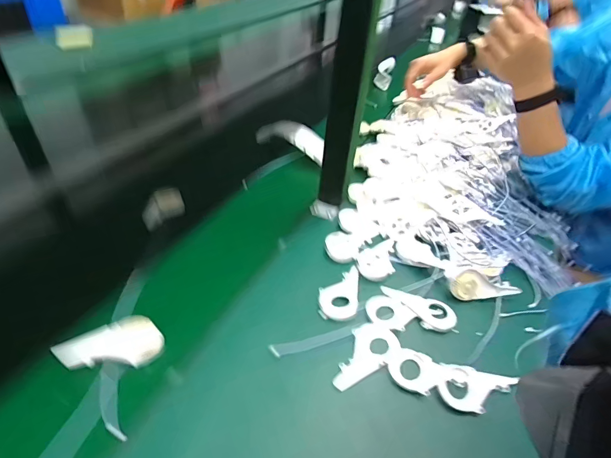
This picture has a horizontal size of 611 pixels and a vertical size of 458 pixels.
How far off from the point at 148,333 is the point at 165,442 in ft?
0.390

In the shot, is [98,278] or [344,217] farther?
[98,278]

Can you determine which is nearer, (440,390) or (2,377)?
(440,390)

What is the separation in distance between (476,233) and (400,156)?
22.8cm

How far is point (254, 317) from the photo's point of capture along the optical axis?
1.602 ft

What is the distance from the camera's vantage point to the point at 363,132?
0.902 meters

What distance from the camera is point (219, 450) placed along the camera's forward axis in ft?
1.375

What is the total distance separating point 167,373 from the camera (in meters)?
0.430

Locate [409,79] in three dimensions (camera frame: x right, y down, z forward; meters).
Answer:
(0.245, -0.350, 0.850)

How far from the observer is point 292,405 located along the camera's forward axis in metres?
0.451

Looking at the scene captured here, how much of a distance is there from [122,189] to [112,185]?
0.077 feet

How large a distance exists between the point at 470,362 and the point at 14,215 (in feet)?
2.590

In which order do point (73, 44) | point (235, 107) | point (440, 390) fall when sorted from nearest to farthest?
1. point (440, 390)
2. point (235, 107)
3. point (73, 44)

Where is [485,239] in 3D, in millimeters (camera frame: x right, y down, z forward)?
(282, 16, 570)

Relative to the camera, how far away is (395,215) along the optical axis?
0.594 meters

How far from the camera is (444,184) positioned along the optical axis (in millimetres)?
638

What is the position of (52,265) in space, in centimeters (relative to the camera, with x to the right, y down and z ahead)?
(-49.2, 7.1, 70.7)

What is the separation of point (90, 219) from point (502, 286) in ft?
2.630

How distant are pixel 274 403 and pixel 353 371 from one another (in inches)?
4.77

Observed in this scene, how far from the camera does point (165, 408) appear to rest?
41.4 cm

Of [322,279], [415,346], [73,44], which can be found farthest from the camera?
[73,44]

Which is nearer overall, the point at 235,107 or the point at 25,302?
the point at 25,302

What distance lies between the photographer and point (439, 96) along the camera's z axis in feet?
3.146
